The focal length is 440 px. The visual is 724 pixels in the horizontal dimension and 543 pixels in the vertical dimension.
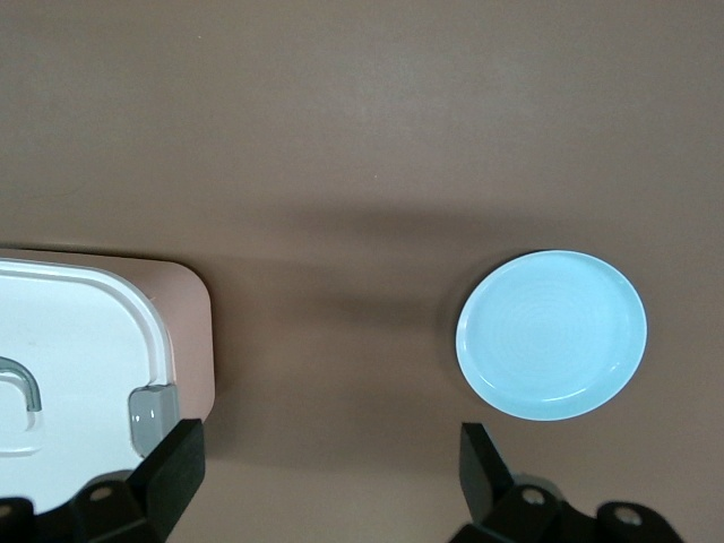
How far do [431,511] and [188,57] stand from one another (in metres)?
0.568

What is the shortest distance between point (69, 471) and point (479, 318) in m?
0.396

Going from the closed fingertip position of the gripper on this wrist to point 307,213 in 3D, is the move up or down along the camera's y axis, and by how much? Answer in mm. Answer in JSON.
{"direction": "up", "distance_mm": 121}

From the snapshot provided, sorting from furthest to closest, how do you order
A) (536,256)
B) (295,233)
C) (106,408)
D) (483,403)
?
(483,403) → (295,233) → (536,256) → (106,408)

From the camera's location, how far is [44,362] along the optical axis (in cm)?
34.1

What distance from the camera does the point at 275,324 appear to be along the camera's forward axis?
19.01 inches

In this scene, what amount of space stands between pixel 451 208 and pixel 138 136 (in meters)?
0.326

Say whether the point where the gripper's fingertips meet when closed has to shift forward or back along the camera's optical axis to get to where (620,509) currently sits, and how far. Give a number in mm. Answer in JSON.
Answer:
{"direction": "back", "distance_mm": 66}

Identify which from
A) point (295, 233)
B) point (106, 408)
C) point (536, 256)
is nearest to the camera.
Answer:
point (106, 408)

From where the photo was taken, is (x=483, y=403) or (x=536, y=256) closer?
(x=536, y=256)

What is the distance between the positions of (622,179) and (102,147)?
51.8 cm

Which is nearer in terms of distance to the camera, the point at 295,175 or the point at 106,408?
the point at 106,408

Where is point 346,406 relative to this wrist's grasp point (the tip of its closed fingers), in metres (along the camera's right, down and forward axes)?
(-0.010, 0.093, 0.338)

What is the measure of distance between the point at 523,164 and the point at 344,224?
18.2cm

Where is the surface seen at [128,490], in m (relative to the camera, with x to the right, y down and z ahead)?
(-0.061, 0.056, 0.112)

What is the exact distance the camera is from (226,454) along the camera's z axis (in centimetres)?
53.5

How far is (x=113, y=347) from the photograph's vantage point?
33.1cm

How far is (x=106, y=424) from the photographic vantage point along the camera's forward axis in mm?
350

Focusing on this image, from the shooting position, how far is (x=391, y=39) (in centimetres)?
39.7

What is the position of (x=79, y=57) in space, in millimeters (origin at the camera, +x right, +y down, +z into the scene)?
(-282, -214, 428)

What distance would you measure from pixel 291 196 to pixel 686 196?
379 millimetres

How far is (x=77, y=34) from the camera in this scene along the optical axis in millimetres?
423

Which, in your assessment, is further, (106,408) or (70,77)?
(70,77)

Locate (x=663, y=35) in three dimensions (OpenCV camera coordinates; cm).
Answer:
(25.8, -20.6, 37.6)

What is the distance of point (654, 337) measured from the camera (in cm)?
44.6

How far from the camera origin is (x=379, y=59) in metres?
0.403

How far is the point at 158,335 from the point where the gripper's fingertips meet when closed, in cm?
22.5
